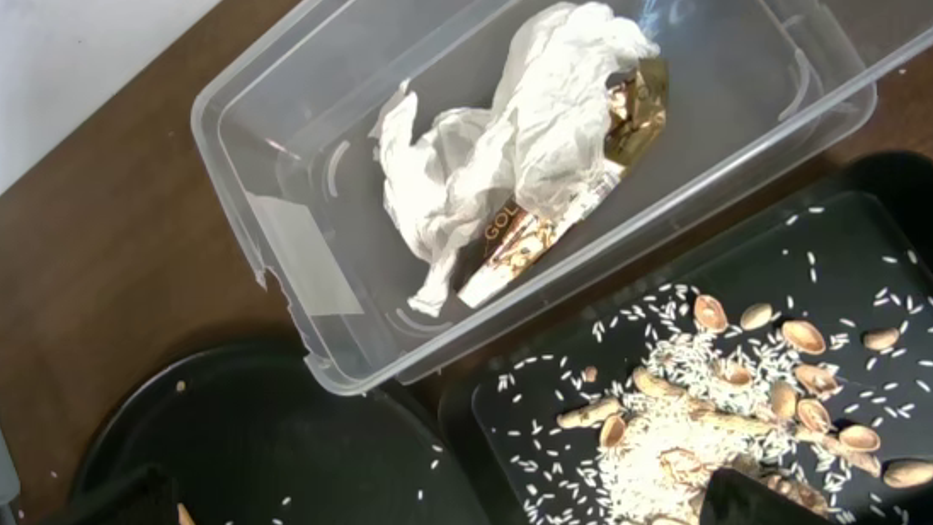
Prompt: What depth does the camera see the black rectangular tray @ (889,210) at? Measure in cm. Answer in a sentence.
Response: The z-distance from the camera to the black rectangular tray @ (889,210) is 28.3 centimetres.

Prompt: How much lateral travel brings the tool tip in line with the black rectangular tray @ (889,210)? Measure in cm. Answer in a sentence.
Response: Taken left-right from the claw, the black rectangular tray @ (889,210) is located 23.3 centimetres to the right.

